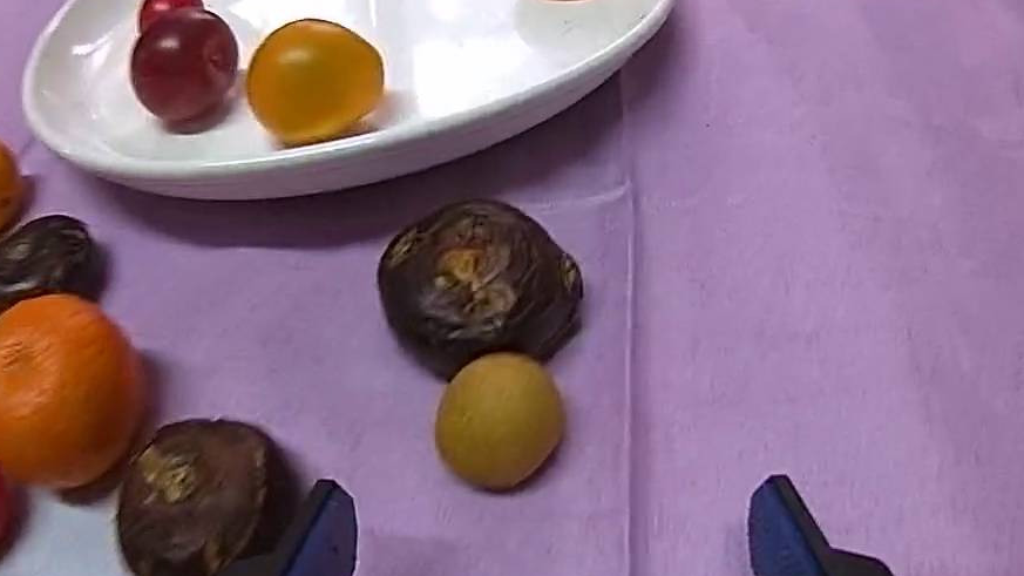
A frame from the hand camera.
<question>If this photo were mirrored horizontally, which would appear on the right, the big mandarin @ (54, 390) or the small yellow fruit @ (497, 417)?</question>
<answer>the big mandarin</answer>
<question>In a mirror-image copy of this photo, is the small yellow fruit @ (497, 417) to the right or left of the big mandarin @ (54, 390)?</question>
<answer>left</answer>
